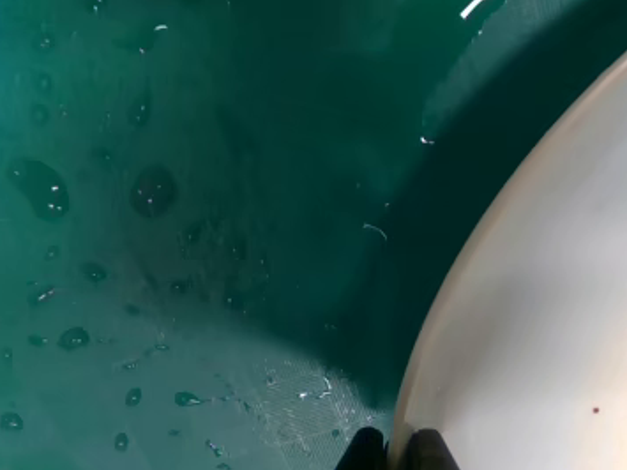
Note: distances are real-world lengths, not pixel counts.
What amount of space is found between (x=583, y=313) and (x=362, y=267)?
1.55 inches

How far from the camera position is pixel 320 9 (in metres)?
0.081

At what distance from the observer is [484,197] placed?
0.288ft

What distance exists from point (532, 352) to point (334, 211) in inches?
1.70

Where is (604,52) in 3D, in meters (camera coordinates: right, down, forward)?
(0.044, -0.028, 0.081)

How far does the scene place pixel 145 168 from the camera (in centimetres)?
9.1

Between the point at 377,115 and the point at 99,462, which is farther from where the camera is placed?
the point at 99,462

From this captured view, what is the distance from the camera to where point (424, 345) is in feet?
0.315

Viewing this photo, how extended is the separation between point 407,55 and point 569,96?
0.026 meters

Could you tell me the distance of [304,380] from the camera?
0.330ft

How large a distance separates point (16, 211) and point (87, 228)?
1.1 centimetres

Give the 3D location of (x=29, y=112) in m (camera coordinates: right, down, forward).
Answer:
(-0.041, -0.018, 0.090)

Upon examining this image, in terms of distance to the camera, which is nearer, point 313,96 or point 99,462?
point 313,96

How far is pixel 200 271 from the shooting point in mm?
96

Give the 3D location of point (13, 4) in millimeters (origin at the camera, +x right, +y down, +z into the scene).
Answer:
(-40, -31, 85)

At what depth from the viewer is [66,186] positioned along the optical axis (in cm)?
9.3

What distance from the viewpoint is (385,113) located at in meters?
0.085

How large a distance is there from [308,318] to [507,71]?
0.050 metres

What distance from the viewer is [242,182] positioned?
0.090 metres

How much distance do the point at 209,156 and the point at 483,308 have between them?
0.165 feet
